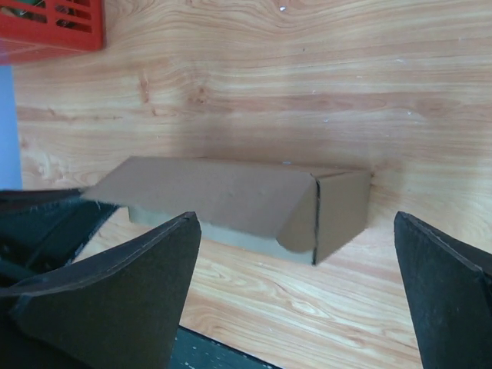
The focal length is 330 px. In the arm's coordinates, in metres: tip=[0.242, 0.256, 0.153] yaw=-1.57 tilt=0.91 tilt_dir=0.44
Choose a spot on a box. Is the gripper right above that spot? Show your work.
Box: pixel (282, 211)
Spot straight below the gripper: (338, 203)
Offset right in the picture ≈ -0.012 m
Offset up in the picture ≈ 0.002 m
Picture right, in the arm's axes = (cos(yaw), sin(yaw)) = (cos(-1.57), sin(-1.57)) = (0.001, -1.000)
Picture up, in the arm's axes = (-sin(yaw), cos(yaw)) = (1.000, 0.001)
Move = offset right * picture right + offset up * picture up = -0.012 * (0.001, -1.000) + 0.002 * (1.000, 0.001) = (0.002, 0.012) m
Target = tip + move = (0.242, 0.256) + (0.002, 0.012) = (0.244, 0.268) m
Distance to move = sqrt(0.002^2 + 0.012^2) = 0.012 m
Lined up (within 0.02 m)? 0.012 < 0.02, so yes
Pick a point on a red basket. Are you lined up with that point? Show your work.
Red basket: pixel (24, 32)
Spot straight below the gripper: (338, 203)
Offset right in the picture ≈ -0.325 m
Offset up in the picture ≈ 0.157 m
Picture right, in the arm's axes = (cos(yaw), sin(yaw)) = (cos(-1.57), sin(-1.57)) = (0.001, -1.000)
Picture up, in the arm's axes = (-sin(yaw), cos(yaw)) = (1.000, 0.001)
Move = offset right * picture right + offset up * picture up = -0.325 * (0.001, -1.000) + 0.157 * (1.000, 0.001) = (0.157, 0.325) m
Target = tip + move = (0.242, 0.256) + (0.157, 0.325) = (0.399, 0.581) m
Distance to move = sqrt(0.157^2 + 0.325^2) = 0.361 m
Lined up (within 0.02 m)? 0.361 >= 0.02, so no
